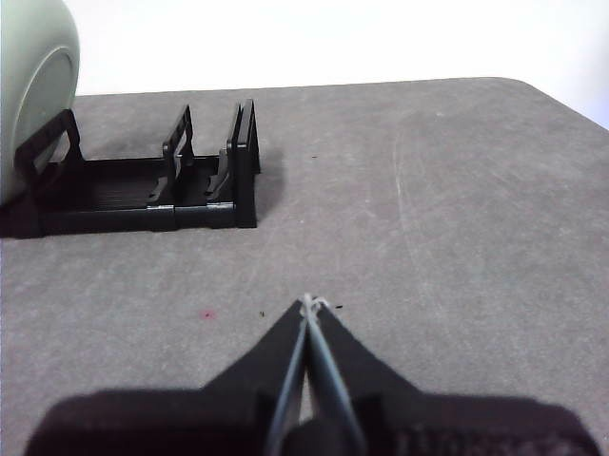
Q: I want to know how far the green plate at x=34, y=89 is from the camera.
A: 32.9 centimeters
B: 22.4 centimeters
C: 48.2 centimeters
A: A
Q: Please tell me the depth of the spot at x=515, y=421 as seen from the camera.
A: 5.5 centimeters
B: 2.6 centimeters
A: A
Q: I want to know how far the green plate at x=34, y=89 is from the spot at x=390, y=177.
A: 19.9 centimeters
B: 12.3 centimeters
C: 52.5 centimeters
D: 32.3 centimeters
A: D
